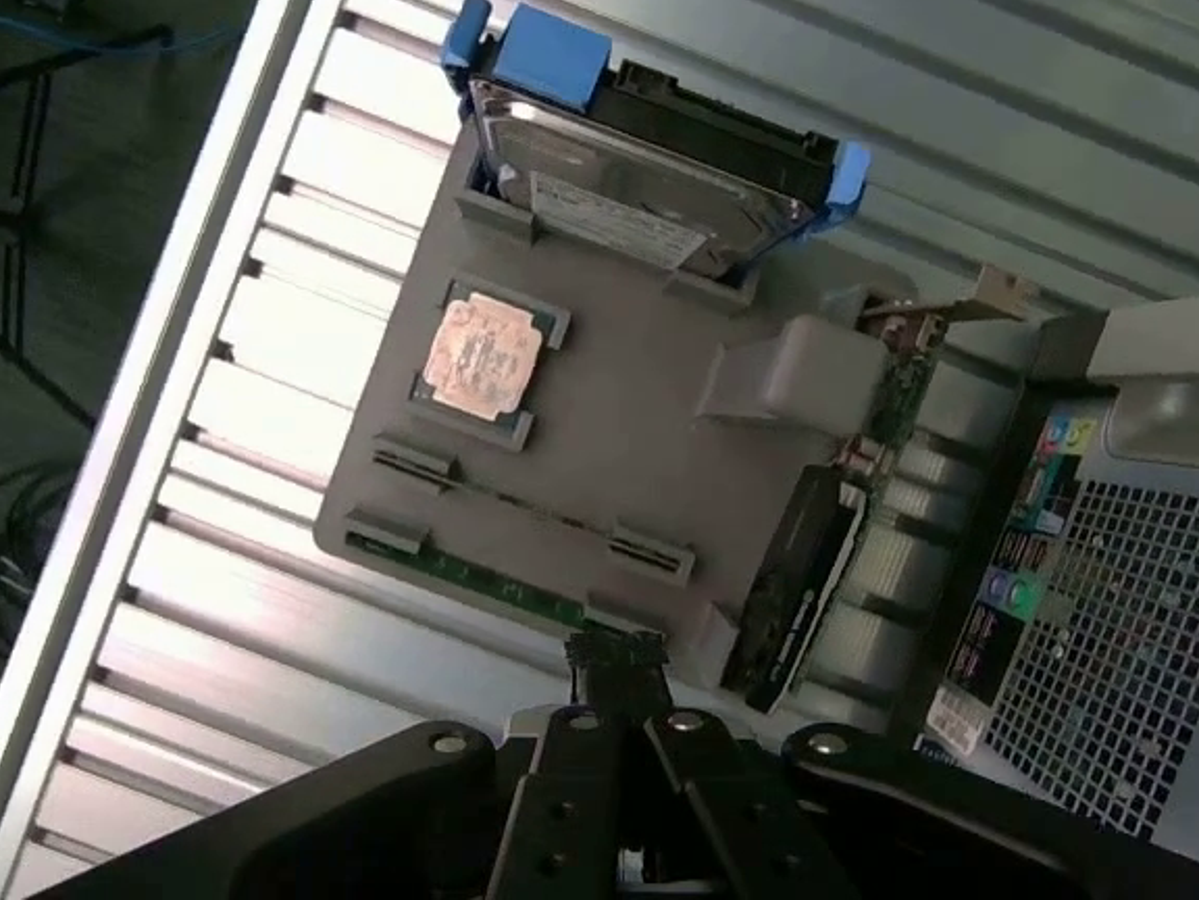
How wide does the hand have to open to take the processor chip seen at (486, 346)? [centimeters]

about 4.4 cm

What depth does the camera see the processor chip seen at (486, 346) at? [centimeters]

about 34.8 cm

